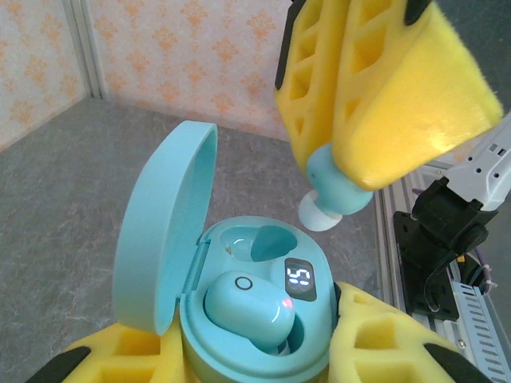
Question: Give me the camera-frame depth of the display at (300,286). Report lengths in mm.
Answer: Maybe 82mm.

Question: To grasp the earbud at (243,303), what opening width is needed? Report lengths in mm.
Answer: I'd estimate 13mm.

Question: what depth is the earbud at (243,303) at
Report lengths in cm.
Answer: Maybe 6.7cm.

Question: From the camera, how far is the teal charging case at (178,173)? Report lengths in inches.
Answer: Roughly 2.3in.

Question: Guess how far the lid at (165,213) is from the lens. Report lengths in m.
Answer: About 0.052m.

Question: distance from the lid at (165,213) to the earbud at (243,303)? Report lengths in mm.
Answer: About 28mm, straight-line.

